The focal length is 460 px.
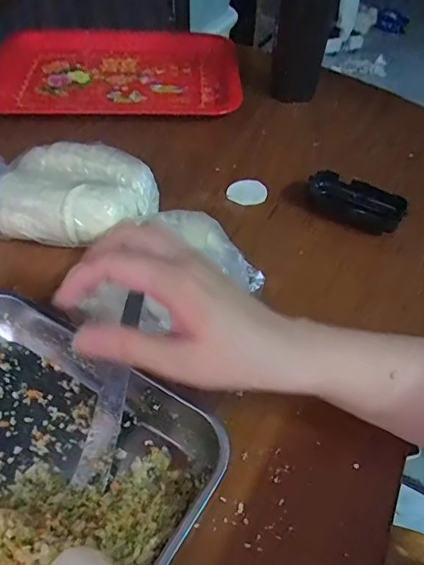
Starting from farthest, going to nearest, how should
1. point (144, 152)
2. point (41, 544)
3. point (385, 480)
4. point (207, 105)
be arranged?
point (207, 105)
point (144, 152)
point (385, 480)
point (41, 544)

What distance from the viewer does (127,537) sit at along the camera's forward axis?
0.271 metres

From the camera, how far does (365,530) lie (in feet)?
1.030

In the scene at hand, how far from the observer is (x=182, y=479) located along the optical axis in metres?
0.323

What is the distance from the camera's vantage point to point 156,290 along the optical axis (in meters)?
0.261

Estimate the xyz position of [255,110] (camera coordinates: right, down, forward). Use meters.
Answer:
(0.065, -0.256, 0.707)

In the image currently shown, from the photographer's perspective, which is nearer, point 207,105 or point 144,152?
point 144,152

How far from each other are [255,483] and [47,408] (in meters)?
0.172

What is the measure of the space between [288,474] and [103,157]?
14.35 inches

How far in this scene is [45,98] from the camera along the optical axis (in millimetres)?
713

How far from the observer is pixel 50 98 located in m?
0.713

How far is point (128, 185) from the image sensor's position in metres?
0.487

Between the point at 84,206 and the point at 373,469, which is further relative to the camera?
the point at 84,206

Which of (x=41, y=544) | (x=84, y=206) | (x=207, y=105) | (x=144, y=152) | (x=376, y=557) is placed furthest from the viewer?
(x=207, y=105)

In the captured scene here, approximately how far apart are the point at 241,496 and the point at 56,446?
0.142 m

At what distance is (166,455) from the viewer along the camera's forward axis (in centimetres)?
33.8

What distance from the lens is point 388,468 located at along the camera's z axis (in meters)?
0.342

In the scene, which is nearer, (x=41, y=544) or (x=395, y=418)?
(x=41, y=544)

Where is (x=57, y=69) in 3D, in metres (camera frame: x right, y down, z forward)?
(-0.251, -0.346, 0.774)

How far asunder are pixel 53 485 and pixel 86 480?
0.078ft

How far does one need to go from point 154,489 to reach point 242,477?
6.5 cm

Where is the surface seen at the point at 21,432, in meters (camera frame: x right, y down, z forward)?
(-0.146, 0.115, 0.349)

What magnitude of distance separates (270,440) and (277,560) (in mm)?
82
